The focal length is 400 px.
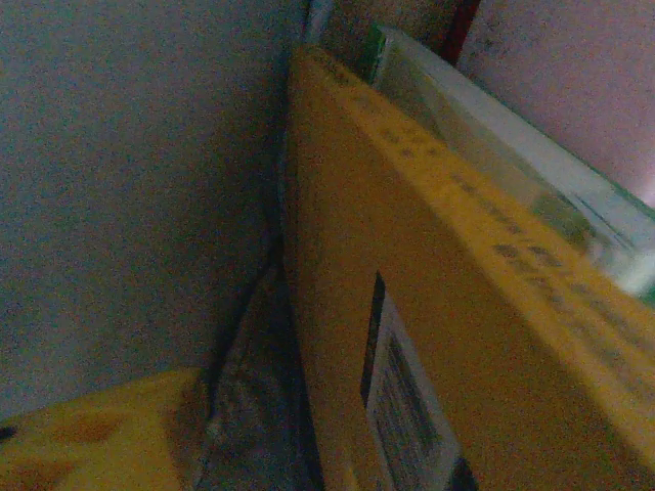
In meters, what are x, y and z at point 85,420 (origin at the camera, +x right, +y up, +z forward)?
(-0.043, -0.032, 0.071)

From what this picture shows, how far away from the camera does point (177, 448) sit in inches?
3.11

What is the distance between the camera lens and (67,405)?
71 millimetres

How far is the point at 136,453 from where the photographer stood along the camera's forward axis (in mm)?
64

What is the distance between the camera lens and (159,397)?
76 millimetres

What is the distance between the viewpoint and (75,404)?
0.072 meters

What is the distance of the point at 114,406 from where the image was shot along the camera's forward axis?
2.83 inches

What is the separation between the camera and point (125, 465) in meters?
0.060

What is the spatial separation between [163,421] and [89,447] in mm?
14

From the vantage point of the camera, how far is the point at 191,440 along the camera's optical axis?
0.088m

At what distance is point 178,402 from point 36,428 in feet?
0.076

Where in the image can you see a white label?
(397, 414)

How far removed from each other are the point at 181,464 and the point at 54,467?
2.9 cm

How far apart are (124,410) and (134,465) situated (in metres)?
0.011

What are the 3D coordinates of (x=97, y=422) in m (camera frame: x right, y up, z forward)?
(-0.041, -0.032, 0.071)
